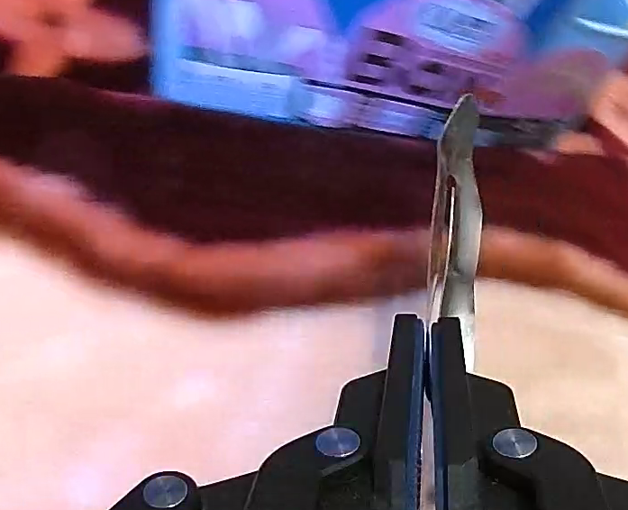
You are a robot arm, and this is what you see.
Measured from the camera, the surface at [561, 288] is 187 millimeters away.
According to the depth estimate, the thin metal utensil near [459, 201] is 139 millimeters from the camera.
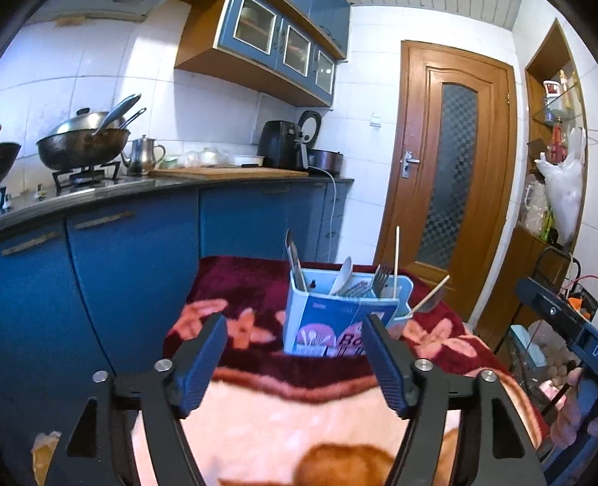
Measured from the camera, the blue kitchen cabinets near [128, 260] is 465 millimeters away.
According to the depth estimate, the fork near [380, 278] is 294 millimeters from the camera.
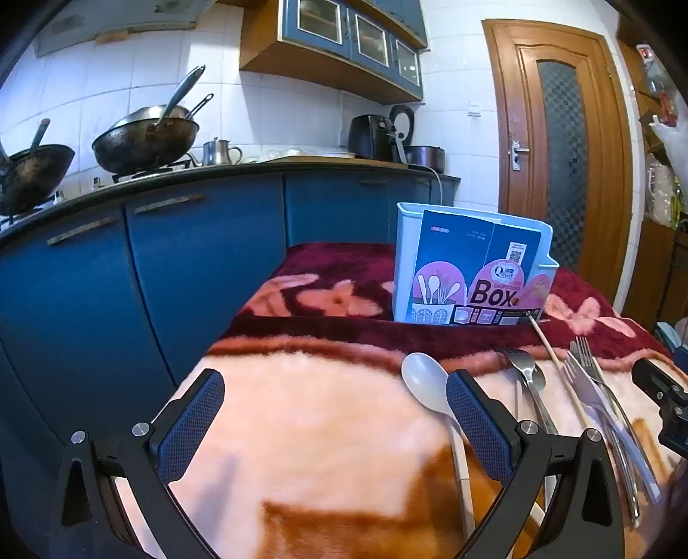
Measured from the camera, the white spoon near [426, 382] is 173 millimeters away.
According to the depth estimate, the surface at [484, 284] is 225 millimeters from the camera.
